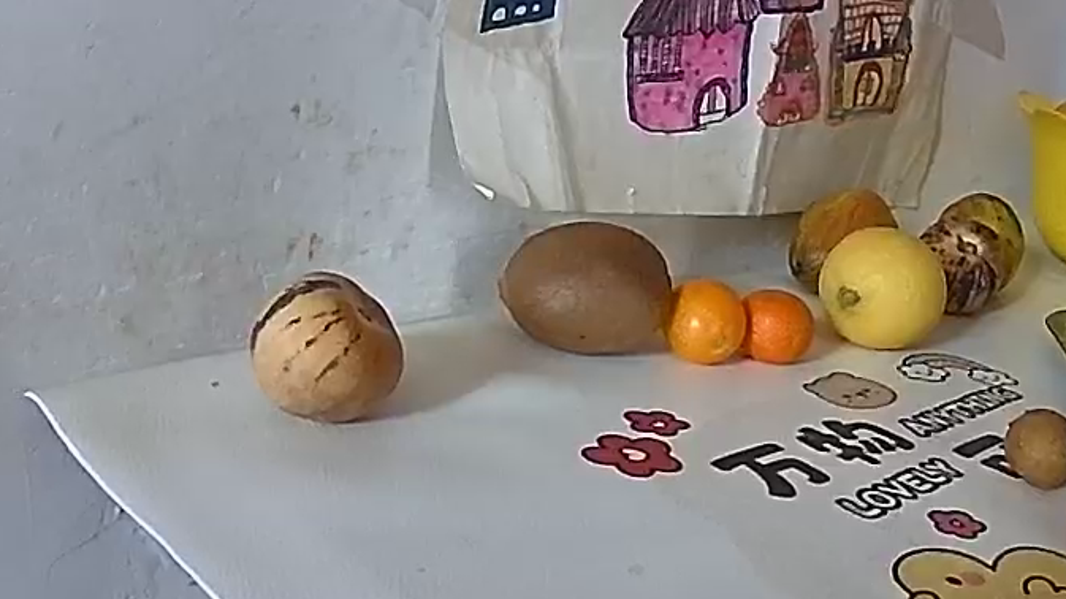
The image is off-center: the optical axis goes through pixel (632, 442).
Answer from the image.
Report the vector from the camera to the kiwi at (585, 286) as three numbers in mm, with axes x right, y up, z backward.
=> (-19, 67, -441)
